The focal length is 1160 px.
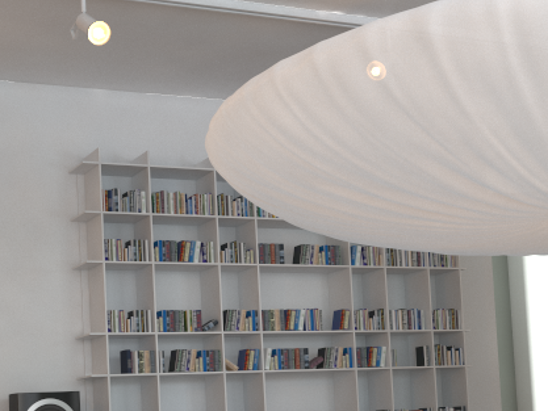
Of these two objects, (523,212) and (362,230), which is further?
(362,230)

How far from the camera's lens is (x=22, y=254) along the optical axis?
5.33 m

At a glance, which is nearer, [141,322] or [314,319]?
[141,322]

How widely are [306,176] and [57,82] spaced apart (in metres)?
3.86

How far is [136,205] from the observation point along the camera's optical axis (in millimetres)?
5419

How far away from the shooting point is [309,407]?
5.84 metres

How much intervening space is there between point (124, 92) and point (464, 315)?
2.21 meters

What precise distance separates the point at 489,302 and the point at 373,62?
5090 mm

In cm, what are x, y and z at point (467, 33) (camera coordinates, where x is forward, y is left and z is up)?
(147, -24, 21)

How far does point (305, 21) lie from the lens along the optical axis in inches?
190

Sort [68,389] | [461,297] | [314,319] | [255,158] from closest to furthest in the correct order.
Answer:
[255,158], [68,389], [314,319], [461,297]

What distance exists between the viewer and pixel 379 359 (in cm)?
584

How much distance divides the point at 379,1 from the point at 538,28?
3.36 m

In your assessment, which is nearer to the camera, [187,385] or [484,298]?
[187,385]

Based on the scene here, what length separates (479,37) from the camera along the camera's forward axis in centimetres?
147

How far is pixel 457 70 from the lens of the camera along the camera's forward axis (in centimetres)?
151

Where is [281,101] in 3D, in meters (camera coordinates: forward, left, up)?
(1.70, -0.01, 0.15)

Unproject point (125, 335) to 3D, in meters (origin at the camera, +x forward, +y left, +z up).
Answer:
(5.30, 0.68, -0.60)

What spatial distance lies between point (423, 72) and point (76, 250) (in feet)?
13.4

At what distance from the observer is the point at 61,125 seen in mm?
5546

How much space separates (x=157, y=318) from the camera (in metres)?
5.37

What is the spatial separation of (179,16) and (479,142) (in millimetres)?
3303

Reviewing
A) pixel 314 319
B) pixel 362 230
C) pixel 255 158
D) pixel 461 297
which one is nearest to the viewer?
pixel 255 158
